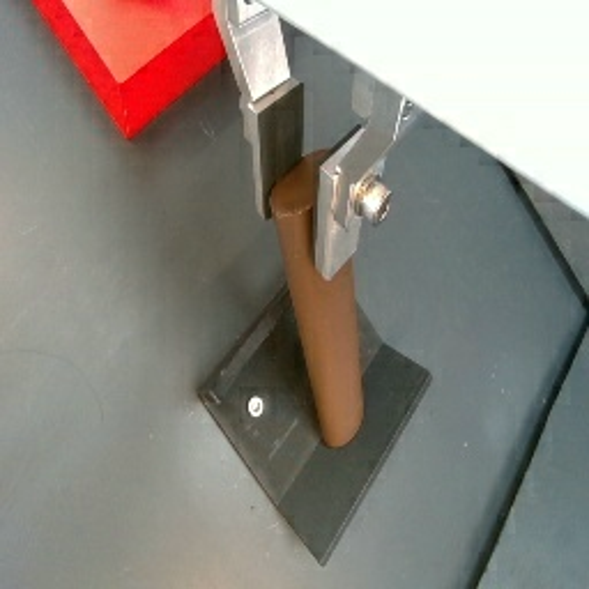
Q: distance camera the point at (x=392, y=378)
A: Maybe 25.8 cm.
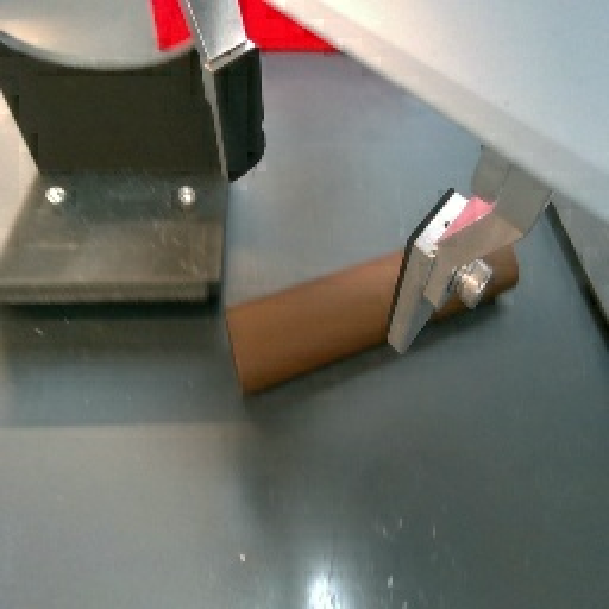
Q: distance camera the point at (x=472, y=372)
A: Maybe 18.5 cm.
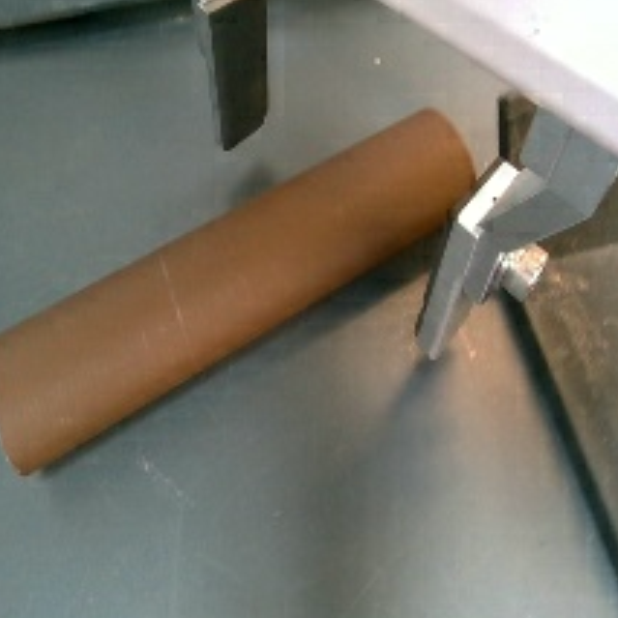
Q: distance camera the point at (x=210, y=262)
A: Maybe 12.9 cm.
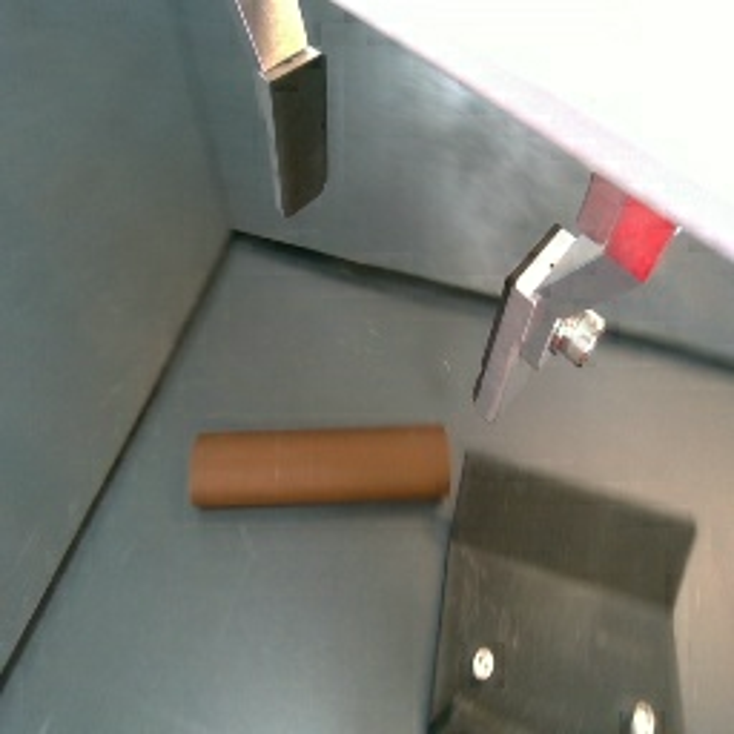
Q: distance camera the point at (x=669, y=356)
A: Maybe 32.4 cm.
